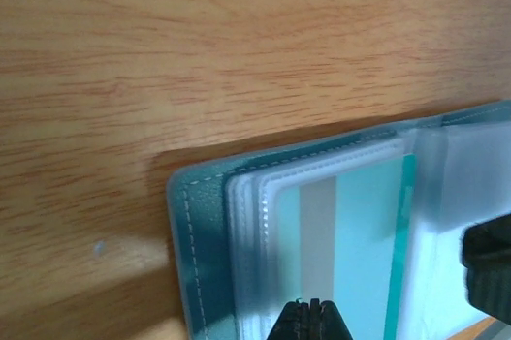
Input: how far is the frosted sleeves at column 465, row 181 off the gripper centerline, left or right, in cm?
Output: 5.7cm right
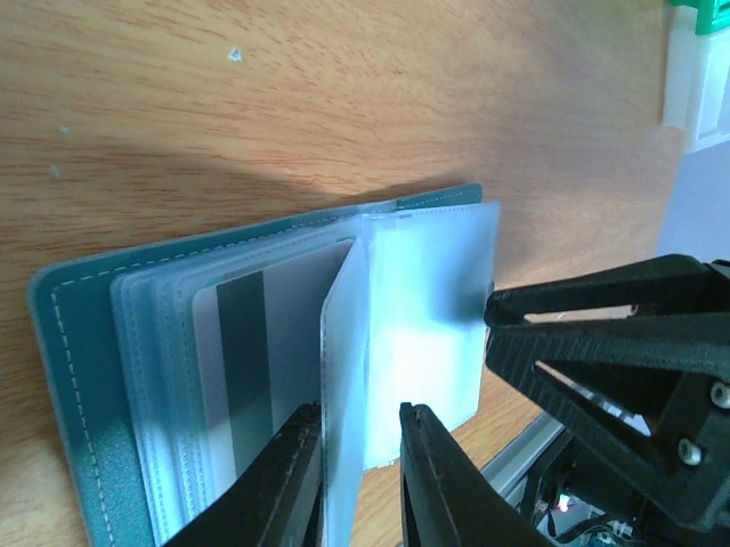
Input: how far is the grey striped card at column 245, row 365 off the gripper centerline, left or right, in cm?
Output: 2.9cm left
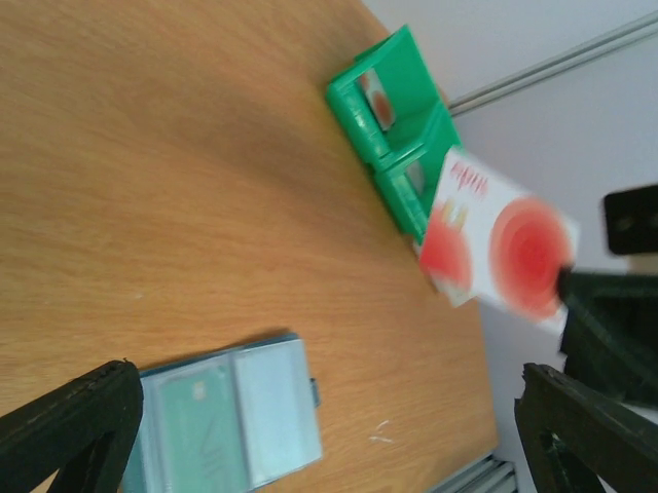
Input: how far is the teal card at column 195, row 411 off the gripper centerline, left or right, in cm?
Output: 8.6cm left
